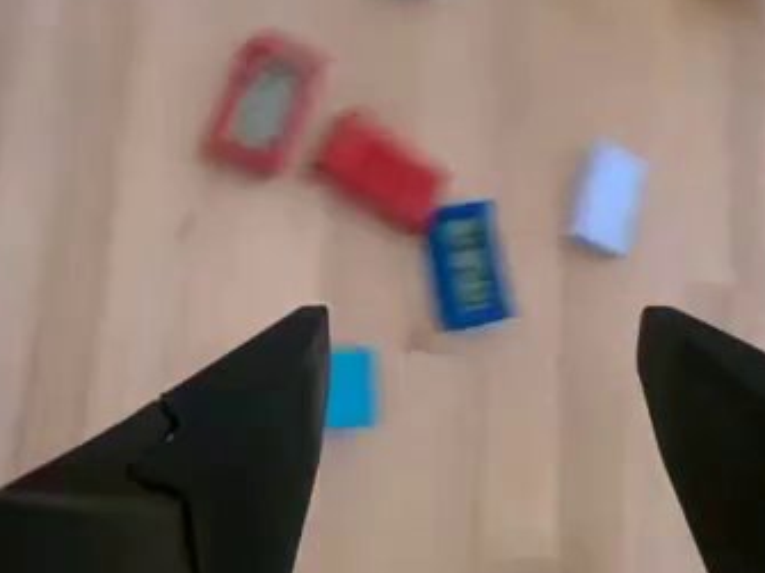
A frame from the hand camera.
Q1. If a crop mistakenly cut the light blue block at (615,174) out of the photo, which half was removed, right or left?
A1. Right

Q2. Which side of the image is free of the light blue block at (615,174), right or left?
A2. Left

